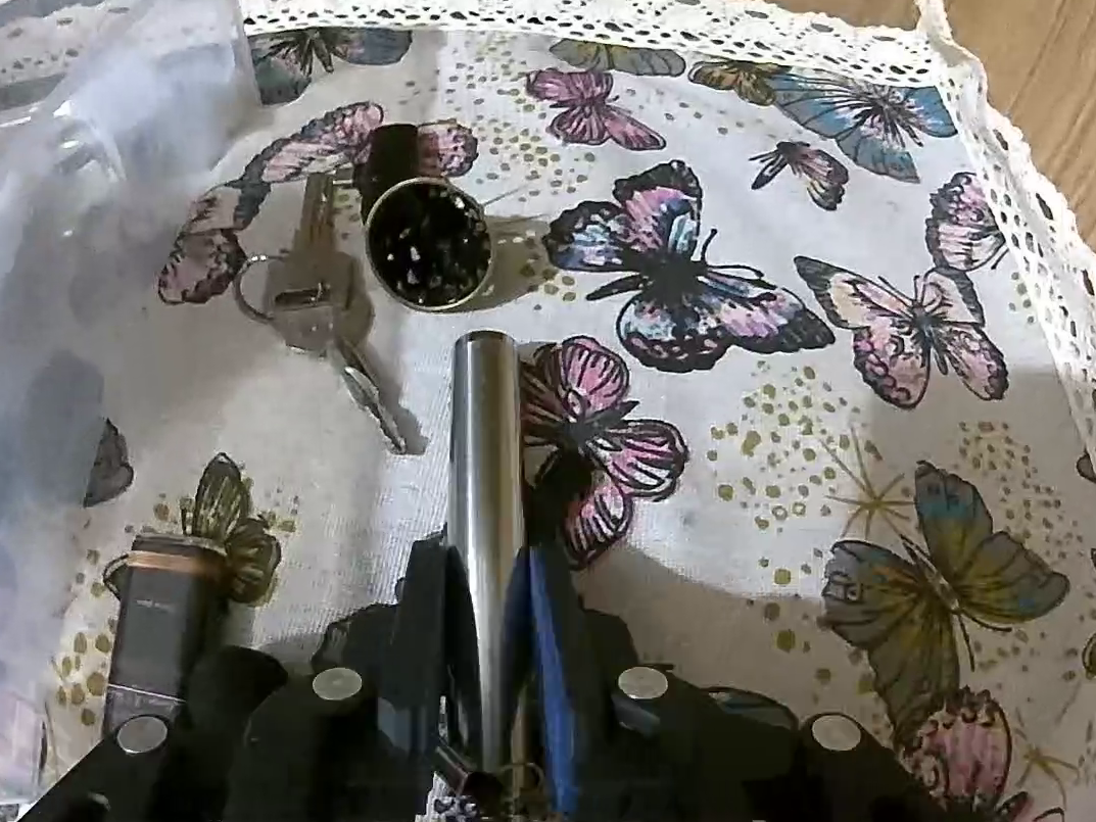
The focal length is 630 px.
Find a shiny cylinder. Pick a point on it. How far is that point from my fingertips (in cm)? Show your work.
Where the fingertips would meet: at (486, 583), depth ≈ 12.9 cm
Shiny cylinder: at (487, 477), depth ≈ 12.0 cm
Ahead = object depth - fingertip depth = 12.0 - 12.9 = -0.9 cm
Right of the fingertips ≈ 0.0 cm
Down from the fingertips ≈ -2.4 cm
Total distance = sqrt(ahead^2 + right^2 + down^2) = sqrt((-0.9)^2 + 0.0^2 + (-2.4)^2) = 2.6 cm
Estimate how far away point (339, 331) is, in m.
0.159
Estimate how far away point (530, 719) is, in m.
0.098
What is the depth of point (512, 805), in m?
0.091
